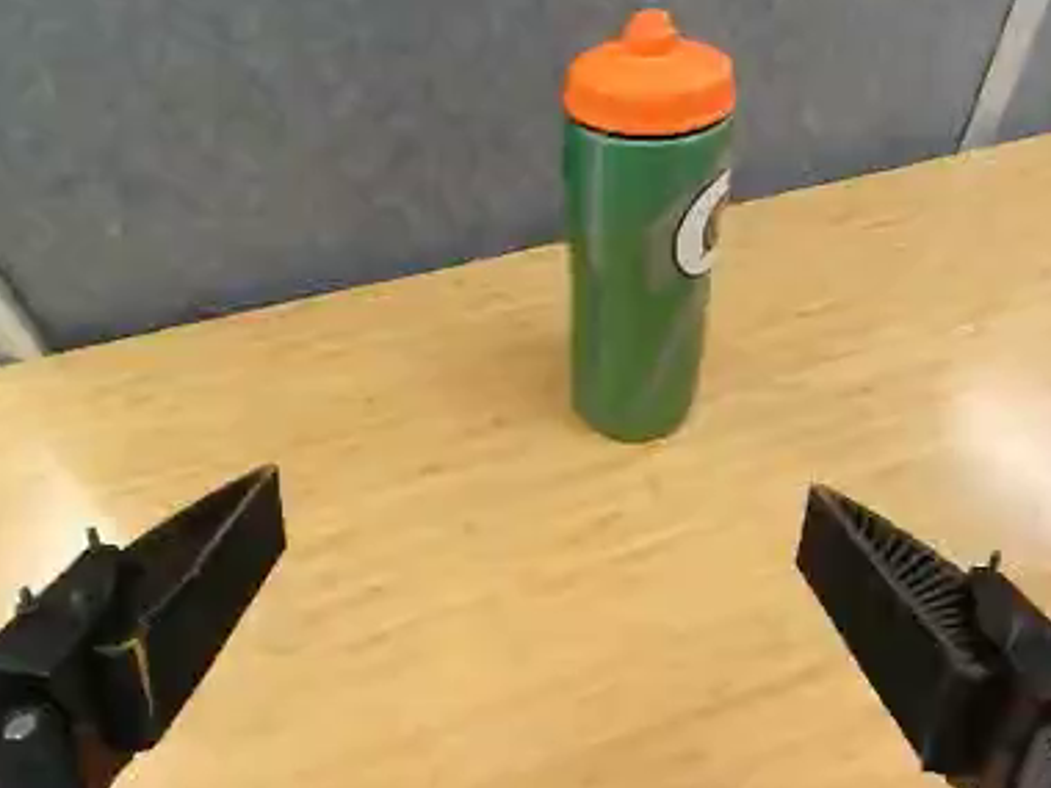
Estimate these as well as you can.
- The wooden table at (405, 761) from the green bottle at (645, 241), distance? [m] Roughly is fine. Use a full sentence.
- Measured in 3D, the distance from the wooden table at (405, 761) to the green bottle at (645, 241) is 0.24 meters.
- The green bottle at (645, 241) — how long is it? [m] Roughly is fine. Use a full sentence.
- Lengthwise, the green bottle at (645, 241) comes in at around 0.22 meters.
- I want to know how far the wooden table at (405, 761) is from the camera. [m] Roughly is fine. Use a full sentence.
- From the viewpoint of this photo, the wooden table at (405, 761) is 0.26 meters away.
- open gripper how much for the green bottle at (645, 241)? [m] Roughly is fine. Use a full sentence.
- The estimated width of the green bottle at (645, 241) is 0.07 meters.
